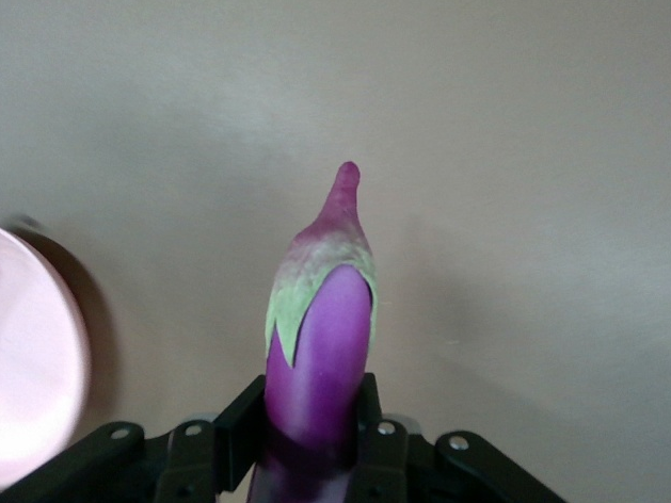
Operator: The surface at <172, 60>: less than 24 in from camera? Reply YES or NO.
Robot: YES
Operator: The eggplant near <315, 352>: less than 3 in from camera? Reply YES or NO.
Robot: NO
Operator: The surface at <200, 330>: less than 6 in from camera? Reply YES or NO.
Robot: NO
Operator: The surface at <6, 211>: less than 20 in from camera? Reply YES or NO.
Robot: YES
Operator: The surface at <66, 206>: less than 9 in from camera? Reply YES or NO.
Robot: NO
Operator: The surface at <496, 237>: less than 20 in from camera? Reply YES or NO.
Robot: YES
